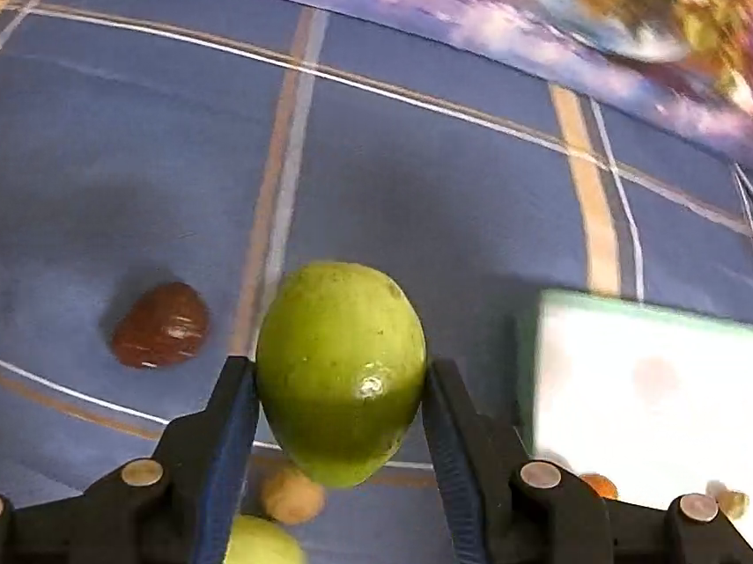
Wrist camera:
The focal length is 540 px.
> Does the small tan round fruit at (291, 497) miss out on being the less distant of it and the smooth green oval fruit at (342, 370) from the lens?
yes
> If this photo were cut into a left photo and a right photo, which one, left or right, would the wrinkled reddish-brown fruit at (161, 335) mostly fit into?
left
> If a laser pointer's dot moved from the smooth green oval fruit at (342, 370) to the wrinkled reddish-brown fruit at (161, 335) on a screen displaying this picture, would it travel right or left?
left
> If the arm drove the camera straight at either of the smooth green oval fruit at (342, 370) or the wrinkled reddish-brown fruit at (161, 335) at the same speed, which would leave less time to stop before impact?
the smooth green oval fruit
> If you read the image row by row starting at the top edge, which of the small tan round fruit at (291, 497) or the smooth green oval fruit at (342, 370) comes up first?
the smooth green oval fruit
